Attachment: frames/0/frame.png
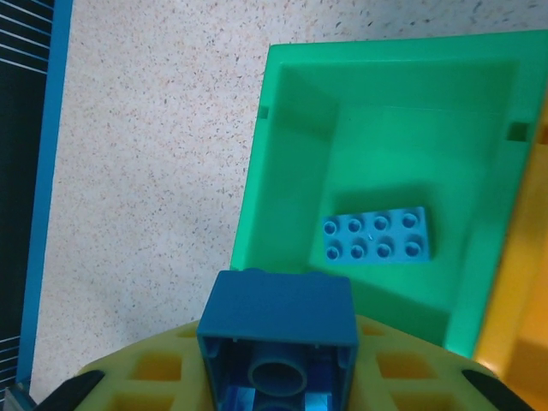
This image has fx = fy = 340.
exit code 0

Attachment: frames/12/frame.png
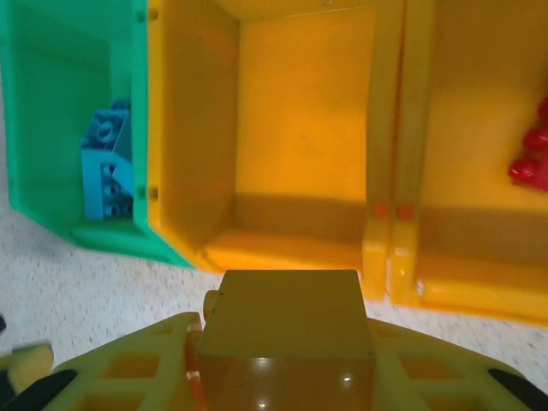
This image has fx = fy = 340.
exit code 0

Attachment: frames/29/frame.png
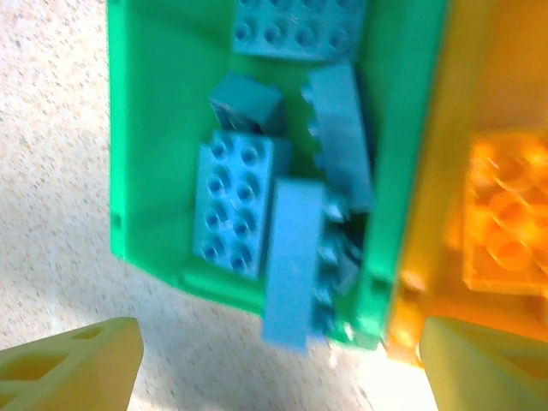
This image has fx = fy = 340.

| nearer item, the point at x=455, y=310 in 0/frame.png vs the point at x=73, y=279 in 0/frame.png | the point at x=455, y=310 in 0/frame.png |
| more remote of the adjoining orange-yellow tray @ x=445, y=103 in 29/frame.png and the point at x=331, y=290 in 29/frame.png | the point at x=331, y=290 in 29/frame.png |
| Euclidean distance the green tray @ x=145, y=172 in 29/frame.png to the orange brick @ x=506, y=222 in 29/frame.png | 15.6 cm |
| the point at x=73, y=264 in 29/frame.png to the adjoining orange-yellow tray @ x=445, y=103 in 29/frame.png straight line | 30.7 cm |
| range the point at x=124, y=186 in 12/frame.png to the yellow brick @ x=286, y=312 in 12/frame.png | 19.8 cm |
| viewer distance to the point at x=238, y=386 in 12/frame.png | 7.3 cm |
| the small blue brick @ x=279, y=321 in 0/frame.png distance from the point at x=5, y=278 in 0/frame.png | 63.7 cm |
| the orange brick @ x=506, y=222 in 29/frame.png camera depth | 13.5 cm |
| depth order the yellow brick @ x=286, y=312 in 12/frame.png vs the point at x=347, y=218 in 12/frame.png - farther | the point at x=347, y=218 in 12/frame.png |
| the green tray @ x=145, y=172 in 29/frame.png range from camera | 15.3 cm |
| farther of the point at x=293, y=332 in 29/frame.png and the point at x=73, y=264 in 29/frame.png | the point at x=73, y=264 in 29/frame.png |
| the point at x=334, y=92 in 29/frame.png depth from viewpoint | 14.2 cm |
